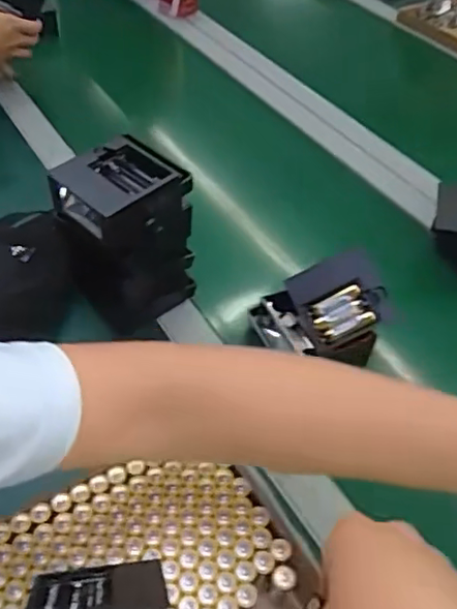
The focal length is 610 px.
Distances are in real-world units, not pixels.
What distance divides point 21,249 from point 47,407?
0.282m

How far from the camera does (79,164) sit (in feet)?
1.700

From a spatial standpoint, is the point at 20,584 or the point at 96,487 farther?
the point at 96,487

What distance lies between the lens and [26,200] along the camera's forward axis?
0.778 m

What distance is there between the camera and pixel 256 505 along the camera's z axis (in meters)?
0.450

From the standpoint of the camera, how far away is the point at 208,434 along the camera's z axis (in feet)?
1.227

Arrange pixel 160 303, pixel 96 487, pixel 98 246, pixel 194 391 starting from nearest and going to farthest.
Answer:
pixel 194 391 < pixel 96 487 < pixel 98 246 < pixel 160 303

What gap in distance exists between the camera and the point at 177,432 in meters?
0.371

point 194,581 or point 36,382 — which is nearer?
point 36,382

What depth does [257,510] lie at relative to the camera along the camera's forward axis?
44.7 cm

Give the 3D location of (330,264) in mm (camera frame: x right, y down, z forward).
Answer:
(93, -38, 573)

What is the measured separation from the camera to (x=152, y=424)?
368 mm

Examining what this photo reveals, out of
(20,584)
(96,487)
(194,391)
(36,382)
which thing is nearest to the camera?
(36,382)

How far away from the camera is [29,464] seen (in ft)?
1.082

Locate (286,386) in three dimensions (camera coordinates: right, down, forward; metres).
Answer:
(0.034, 0.048, 0.374)

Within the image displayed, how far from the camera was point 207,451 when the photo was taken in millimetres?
379

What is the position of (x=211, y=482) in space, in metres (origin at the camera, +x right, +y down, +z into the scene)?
(-0.014, 0.128, 0.460)

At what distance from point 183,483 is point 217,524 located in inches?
1.49

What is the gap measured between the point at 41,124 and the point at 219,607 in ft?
2.302

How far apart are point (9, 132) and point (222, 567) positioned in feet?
2.174

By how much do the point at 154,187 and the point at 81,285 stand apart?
0.391 ft

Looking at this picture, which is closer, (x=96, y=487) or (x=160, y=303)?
(x=96, y=487)

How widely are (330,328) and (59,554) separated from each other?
305 mm
